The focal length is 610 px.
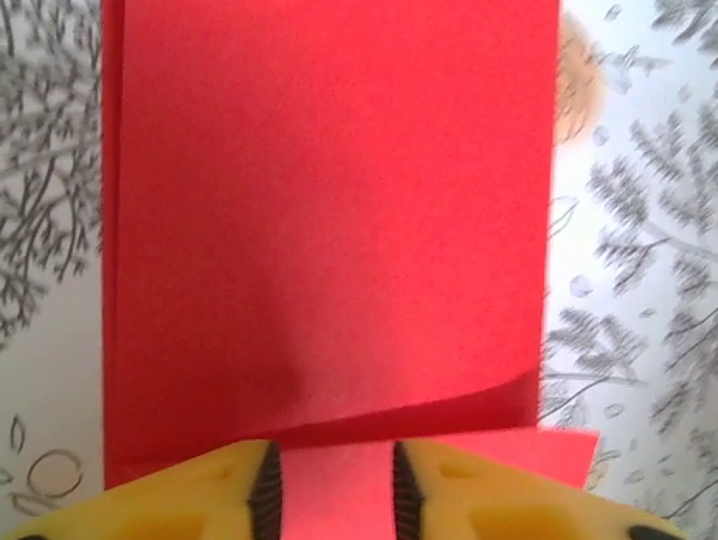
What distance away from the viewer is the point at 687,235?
0.173 meters

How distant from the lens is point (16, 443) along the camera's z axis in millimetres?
85

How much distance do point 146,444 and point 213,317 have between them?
23 millimetres

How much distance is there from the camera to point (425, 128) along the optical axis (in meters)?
0.118

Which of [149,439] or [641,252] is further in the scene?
[641,252]

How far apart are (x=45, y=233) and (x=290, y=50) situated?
1.94 inches

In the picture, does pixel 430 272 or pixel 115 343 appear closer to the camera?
pixel 115 343

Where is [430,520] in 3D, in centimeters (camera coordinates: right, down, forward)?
(0.8, 2.8, 7.0)

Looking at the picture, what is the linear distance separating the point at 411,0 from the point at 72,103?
0.065m

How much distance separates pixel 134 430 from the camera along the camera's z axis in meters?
0.094

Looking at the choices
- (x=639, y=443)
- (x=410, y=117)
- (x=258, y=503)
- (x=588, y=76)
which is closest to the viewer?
(x=258, y=503)

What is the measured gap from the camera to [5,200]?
3.18 inches

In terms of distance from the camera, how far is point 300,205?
0.105 metres

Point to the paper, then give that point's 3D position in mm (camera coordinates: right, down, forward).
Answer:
(321, 182), at (-7, -16, 107)

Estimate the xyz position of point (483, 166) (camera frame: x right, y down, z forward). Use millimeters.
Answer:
(26, -22, 127)

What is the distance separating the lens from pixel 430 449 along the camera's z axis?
0.086 meters

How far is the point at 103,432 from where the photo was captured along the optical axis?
9.1cm
